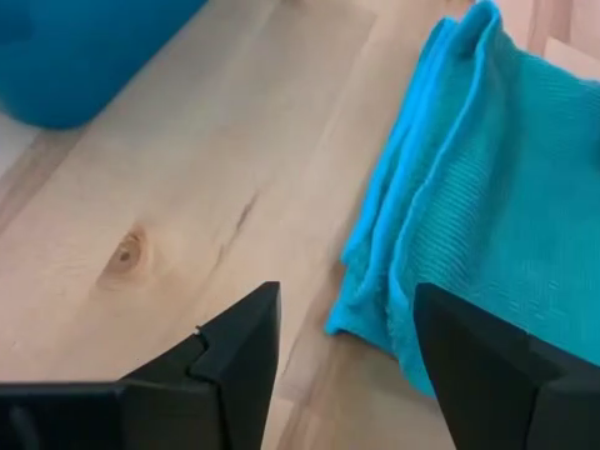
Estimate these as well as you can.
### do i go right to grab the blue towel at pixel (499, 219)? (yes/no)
Yes.

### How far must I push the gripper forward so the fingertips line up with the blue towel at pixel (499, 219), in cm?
About 4.5 cm along the axis.

